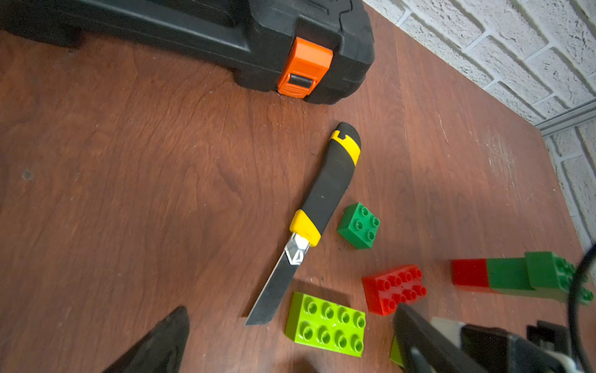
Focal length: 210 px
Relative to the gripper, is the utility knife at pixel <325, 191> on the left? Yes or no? No
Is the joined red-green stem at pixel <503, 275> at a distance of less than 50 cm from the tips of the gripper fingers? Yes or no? Yes
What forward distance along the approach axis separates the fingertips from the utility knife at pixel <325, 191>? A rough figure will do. 0.12 m
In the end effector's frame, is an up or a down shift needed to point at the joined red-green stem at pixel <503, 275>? Down
